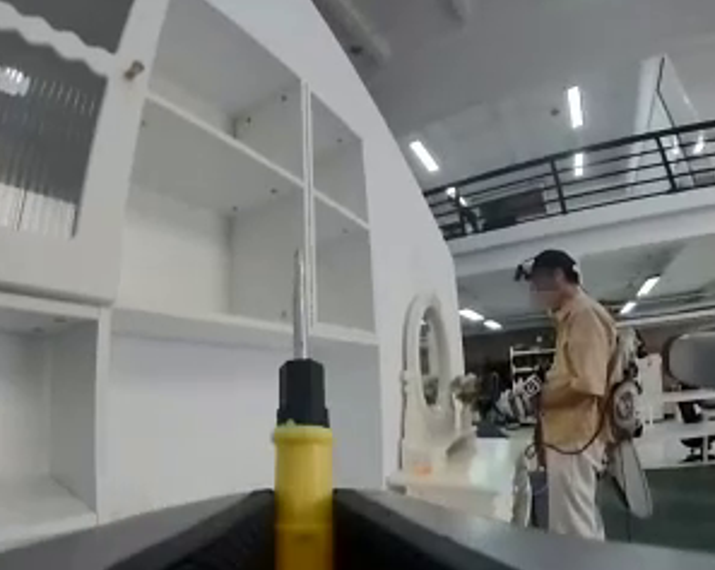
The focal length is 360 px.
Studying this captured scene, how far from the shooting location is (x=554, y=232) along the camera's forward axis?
13.900 ft

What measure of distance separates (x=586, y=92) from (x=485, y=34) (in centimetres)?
191.2

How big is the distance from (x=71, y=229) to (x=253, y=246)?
494 millimetres

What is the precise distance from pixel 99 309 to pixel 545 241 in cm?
479.3

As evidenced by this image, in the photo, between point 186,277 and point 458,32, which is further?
point 458,32

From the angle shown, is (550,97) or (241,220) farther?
(550,97)

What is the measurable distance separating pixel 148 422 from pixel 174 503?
0.601 ft

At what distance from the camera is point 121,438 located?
535 millimetres

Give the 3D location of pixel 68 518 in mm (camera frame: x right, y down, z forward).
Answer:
(-307, 253, 272)

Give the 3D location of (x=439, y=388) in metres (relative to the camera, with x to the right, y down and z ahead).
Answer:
(0.485, 0.595, 2.063)

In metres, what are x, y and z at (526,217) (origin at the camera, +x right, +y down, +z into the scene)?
(2.258, -0.912, 4.751)

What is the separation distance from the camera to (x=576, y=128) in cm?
559.9

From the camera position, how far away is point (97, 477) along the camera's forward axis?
1.021ft

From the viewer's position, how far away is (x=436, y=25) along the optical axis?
16.437 feet

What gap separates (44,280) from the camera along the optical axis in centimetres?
29.4

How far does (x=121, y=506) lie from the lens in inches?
19.65

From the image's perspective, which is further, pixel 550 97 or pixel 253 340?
pixel 550 97

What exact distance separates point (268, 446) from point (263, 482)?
94mm

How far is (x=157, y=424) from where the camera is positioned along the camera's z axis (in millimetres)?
608

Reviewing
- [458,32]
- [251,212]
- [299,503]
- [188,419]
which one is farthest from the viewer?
[458,32]

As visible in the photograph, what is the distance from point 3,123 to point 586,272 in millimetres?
5771

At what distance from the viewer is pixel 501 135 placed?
5.89m

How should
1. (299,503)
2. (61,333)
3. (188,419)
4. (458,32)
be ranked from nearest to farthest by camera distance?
(299,503)
(61,333)
(188,419)
(458,32)
